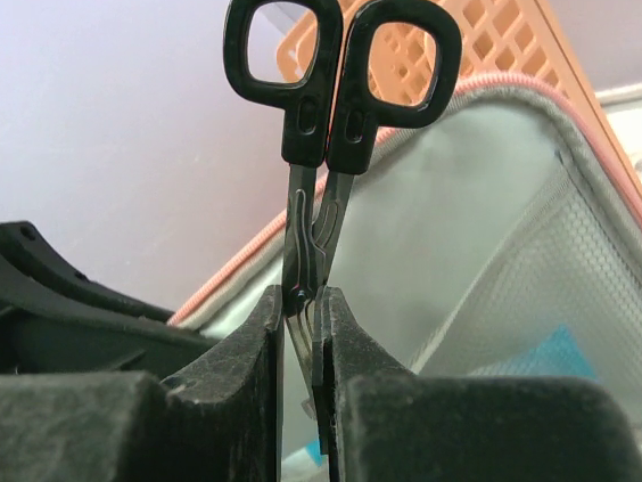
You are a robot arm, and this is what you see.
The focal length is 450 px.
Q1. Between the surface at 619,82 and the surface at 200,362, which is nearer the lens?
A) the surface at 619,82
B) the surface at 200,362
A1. B

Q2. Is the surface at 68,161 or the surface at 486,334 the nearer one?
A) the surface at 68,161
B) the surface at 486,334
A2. B

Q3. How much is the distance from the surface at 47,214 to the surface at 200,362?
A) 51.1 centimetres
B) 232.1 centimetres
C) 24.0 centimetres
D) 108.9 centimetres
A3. A

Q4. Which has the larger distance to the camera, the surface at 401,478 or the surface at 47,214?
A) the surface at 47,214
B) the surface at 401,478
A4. A

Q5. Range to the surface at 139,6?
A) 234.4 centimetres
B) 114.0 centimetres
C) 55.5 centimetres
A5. C

